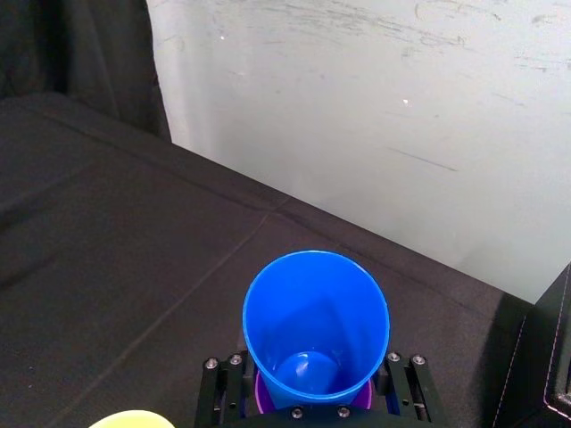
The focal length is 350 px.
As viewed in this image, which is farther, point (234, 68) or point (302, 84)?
point (234, 68)

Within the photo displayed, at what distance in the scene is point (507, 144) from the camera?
0.499 meters

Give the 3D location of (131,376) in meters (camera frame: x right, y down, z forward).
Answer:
(-0.124, 0.124, 0.276)

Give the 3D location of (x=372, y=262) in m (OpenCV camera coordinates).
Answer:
(0.086, 0.044, 0.362)

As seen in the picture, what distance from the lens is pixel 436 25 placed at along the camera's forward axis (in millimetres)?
474

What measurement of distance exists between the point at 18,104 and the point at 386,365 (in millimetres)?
771

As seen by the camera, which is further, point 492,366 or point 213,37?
point 213,37

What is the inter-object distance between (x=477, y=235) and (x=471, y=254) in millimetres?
45

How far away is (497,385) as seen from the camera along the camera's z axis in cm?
27.1

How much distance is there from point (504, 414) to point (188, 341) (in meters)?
0.240

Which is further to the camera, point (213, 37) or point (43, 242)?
point (213, 37)

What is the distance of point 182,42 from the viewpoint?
0.793m

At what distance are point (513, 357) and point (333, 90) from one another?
495 millimetres

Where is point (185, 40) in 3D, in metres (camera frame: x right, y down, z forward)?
(-0.233, -0.403, 0.784)

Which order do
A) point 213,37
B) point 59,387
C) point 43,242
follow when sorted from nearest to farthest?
point 59,387 → point 43,242 → point 213,37

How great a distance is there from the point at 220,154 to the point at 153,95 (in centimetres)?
24.6

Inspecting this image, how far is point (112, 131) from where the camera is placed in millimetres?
566

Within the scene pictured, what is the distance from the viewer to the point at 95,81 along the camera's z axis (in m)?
0.739

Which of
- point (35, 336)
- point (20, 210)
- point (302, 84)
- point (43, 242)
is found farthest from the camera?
point (302, 84)

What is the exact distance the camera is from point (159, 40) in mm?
835

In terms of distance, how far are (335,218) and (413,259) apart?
0.322ft

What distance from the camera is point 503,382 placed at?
273 millimetres

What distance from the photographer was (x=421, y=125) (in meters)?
0.560
